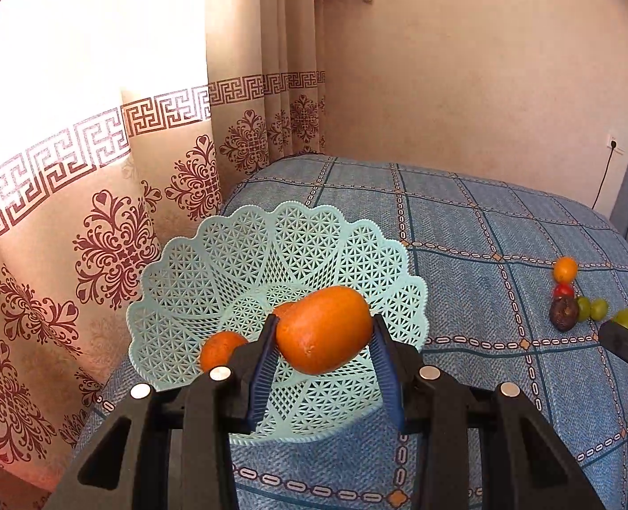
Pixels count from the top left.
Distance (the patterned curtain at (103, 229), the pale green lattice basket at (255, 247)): 156 millimeters
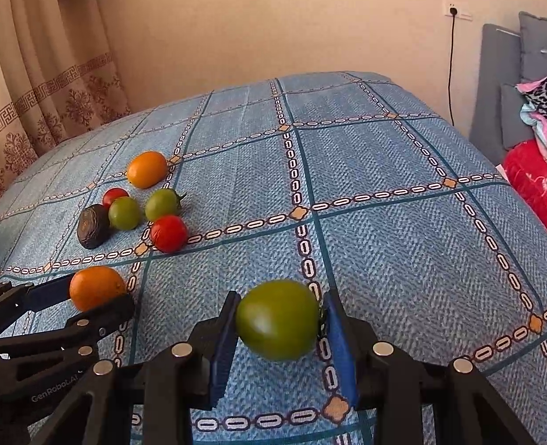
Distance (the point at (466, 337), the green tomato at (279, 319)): 96 millimeters
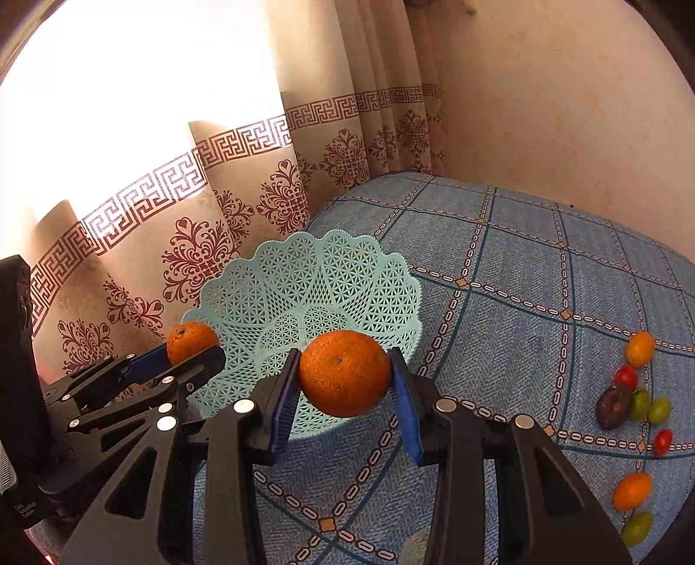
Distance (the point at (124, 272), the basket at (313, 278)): 224 millimeters
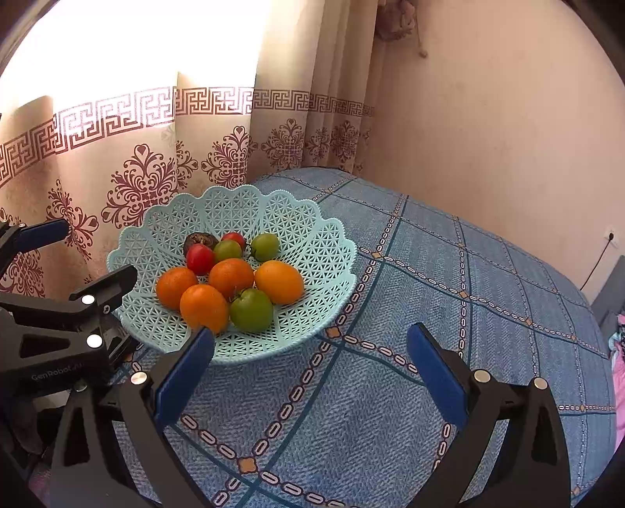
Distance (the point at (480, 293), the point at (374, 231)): 173 millimeters
